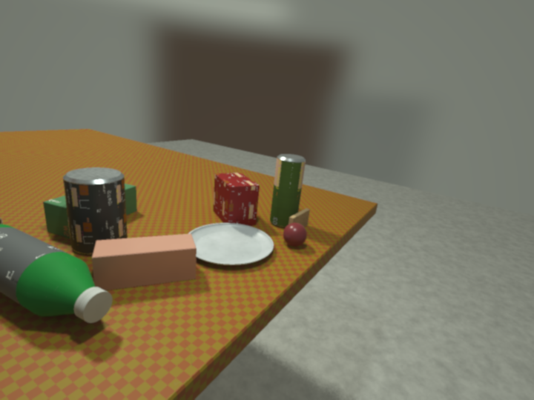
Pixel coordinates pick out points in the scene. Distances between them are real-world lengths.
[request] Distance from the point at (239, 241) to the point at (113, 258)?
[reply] 20.2 cm
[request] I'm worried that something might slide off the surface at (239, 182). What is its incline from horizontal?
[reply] 1 degree
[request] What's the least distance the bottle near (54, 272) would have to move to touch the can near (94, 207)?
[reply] 4.6 cm
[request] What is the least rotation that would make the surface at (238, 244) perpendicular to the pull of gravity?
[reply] 0 degrees
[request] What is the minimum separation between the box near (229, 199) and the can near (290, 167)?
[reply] 3.1 cm
